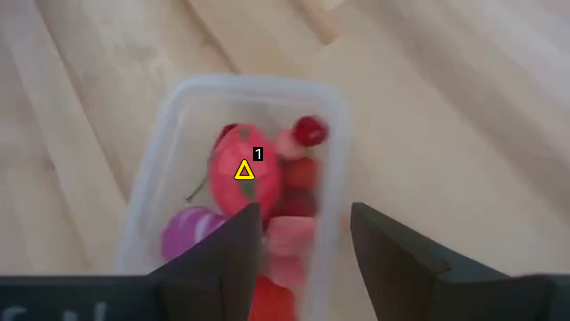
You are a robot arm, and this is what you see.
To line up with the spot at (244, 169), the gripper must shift left.
